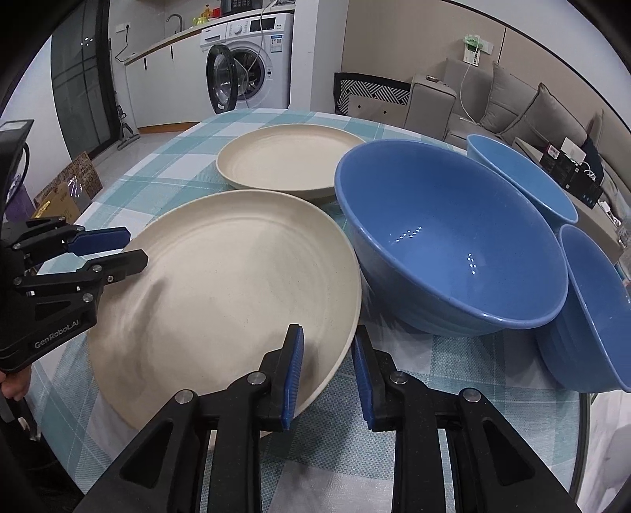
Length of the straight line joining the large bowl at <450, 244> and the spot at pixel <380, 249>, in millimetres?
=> 134 millimetres
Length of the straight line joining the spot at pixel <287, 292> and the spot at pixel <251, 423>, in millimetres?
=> 111 millimetres
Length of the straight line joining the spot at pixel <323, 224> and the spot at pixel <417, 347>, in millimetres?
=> 110 millimetres
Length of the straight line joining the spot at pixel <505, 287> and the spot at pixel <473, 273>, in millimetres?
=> 34 millimetres
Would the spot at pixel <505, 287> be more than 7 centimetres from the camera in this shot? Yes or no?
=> yes
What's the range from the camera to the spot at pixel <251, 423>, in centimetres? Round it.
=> 6 centimetres
